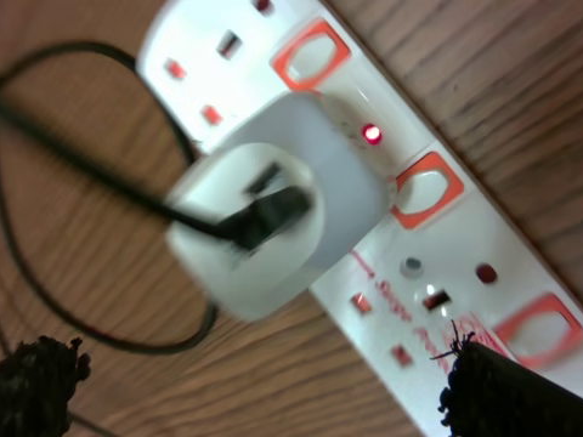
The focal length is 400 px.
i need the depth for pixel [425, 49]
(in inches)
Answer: 5.2 in.
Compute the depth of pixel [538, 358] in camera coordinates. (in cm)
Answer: 12.2 cm.
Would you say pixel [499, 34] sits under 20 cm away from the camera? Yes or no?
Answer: Yes.
